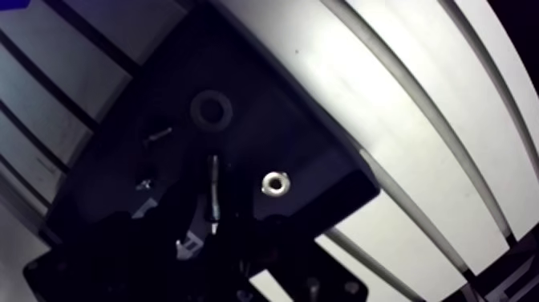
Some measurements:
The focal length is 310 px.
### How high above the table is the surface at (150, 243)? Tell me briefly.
Its height is 8.3 centimeters.

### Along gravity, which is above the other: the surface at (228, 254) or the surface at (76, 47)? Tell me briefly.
It's the surface at (228, 254).

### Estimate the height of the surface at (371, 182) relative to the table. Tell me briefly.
It's 2.4 centimeters up.

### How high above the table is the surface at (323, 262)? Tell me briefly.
It's 8.4 centimeters up.

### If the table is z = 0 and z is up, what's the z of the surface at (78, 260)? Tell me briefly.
It's 9.4 centimeters up.

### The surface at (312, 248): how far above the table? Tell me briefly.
Its height is 7.6 centimeters.

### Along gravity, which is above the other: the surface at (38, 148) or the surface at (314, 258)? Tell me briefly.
It's the surface at (314, 258).

